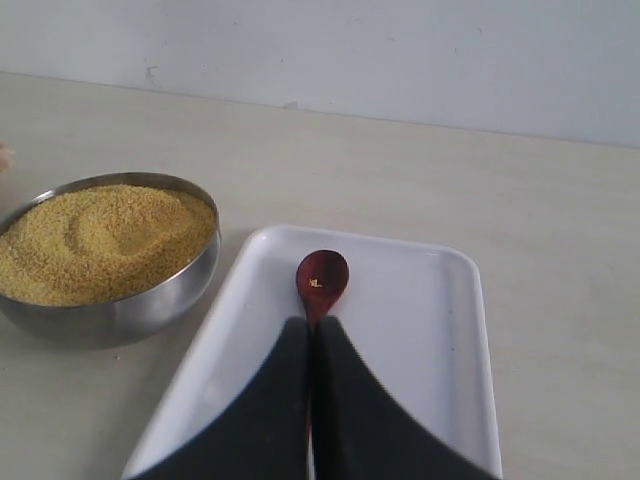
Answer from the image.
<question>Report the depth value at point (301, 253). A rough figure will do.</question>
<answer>Point (301, 253) sits about 43 centimeters away.</answer>
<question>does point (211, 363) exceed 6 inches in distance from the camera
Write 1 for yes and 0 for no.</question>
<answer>1</answer>
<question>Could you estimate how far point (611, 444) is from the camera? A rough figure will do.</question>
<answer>29 centimeters.</answer>
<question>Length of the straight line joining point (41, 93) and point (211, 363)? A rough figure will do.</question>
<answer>They're about 60 centimeters apart.</answer>
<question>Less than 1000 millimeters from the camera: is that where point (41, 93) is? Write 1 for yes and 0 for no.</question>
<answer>1</answer>
